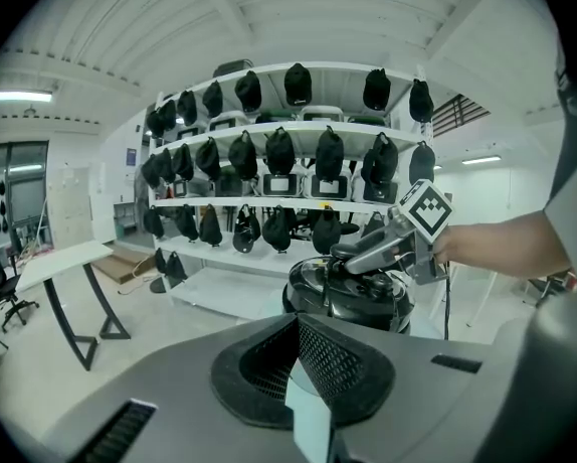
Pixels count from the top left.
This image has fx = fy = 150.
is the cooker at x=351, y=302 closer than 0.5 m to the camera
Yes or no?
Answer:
yes
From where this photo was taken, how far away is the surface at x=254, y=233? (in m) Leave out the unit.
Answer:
0.876
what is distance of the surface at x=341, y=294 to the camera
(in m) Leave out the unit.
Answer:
0.207
